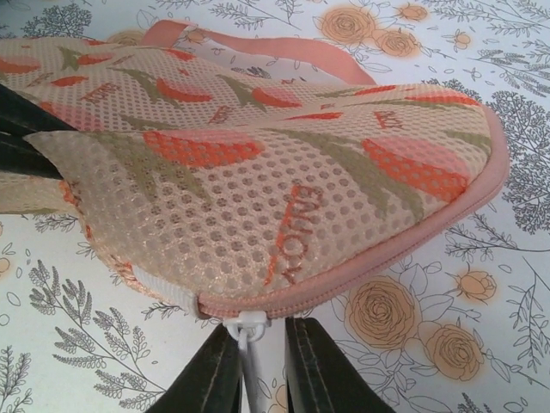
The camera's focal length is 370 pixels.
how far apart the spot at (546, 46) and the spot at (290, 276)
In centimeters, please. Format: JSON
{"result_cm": 31.8}

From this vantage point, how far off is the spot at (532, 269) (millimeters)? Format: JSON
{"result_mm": 210}

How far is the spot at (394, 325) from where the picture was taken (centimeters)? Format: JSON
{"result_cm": 19.5}

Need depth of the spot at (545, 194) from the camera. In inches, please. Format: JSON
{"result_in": 9.1}

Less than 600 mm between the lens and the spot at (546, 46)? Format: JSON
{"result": true}

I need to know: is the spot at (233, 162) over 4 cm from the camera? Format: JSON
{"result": true}

